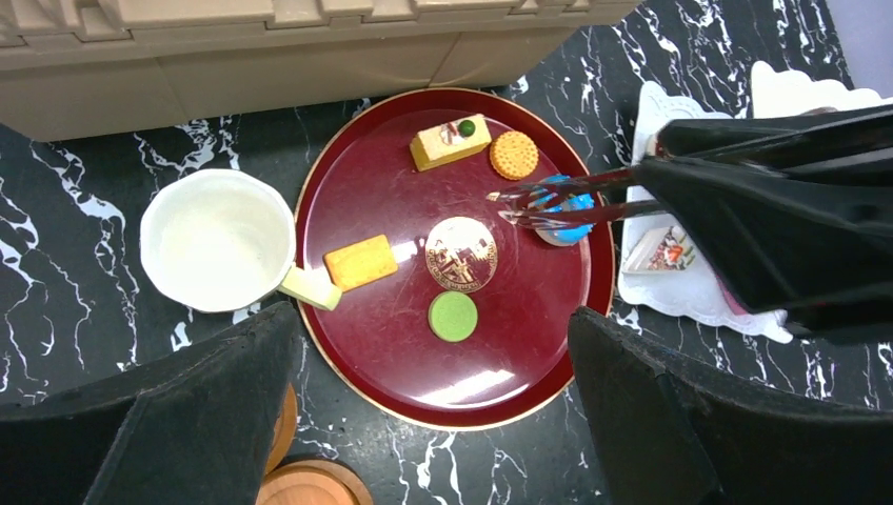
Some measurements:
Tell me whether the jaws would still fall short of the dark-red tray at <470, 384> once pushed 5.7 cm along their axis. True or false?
true
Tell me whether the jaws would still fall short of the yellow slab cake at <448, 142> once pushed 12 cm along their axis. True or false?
true
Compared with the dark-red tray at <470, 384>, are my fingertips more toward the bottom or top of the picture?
The fingertips are nearer the top of the picture than the dark-red tray at <470, 384>.
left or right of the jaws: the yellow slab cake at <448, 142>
Easy: right.
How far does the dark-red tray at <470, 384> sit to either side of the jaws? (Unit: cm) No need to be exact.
For the dark-red tray at <470, 384>: 3 cm to the right.
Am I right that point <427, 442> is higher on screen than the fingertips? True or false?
False.
